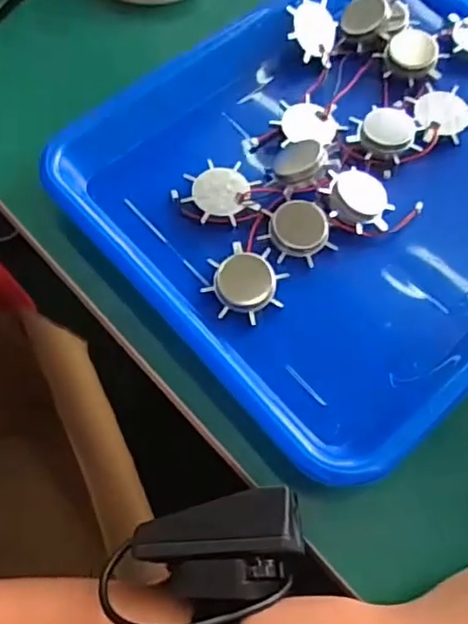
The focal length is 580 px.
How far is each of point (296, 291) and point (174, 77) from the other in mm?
155

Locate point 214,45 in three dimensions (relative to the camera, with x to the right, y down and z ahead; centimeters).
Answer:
(-1.2, -16.4, 36.0)

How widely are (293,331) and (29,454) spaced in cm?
92.0

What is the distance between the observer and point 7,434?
3.497 ft

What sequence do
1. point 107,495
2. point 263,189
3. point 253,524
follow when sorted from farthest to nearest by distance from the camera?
point 107,495
point 263,189
point 253,524

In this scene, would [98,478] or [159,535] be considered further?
[98,478]

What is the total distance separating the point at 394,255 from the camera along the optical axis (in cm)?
32.6

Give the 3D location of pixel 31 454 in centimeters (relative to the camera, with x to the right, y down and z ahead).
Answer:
(-38.4, 27.1, 108.2)

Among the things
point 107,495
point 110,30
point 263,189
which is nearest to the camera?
point 263,189

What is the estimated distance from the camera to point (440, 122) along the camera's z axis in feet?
1.154

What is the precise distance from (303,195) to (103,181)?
0.115 meters

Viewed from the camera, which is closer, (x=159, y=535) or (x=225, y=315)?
(x=159, y=535)

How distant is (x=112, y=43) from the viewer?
457mm

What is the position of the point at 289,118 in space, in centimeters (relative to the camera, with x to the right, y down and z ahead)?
(3.3, -11.7, 35.2)

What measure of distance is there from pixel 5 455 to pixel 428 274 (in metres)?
0.974

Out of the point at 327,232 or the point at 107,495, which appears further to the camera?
the point at 107,495

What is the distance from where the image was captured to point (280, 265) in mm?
314

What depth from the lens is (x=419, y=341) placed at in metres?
0.302

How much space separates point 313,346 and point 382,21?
0.220 m

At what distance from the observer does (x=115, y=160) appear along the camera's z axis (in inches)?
13.25

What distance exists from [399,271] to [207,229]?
111 mm

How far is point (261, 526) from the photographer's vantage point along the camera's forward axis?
241 millimetres

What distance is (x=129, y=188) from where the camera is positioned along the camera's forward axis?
13.25 inches
